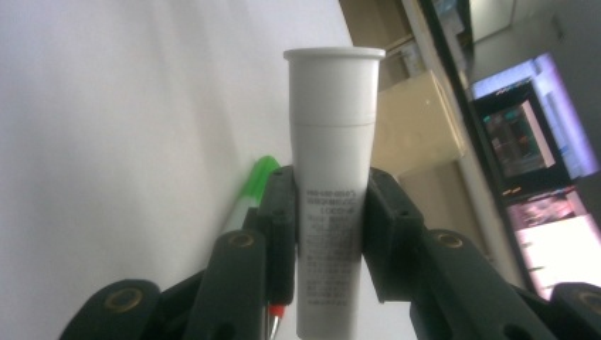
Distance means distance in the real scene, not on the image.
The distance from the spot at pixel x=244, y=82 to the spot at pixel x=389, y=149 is 14.7 centimeters.
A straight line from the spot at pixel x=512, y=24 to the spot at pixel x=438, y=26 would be 310.0 centimeters long.
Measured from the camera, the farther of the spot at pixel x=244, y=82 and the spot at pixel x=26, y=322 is the spot at pixel x=244, y=82.
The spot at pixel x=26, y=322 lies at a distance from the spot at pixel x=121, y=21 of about 13.4 centimeters.
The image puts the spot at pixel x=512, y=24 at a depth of 339.2 centimeters.
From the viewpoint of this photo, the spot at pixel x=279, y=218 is 7.2 centimeters away.
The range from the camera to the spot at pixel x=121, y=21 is 15.2 centimeters.
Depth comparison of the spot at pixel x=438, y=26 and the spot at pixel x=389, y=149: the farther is the spot at pixel x=438, y=26.
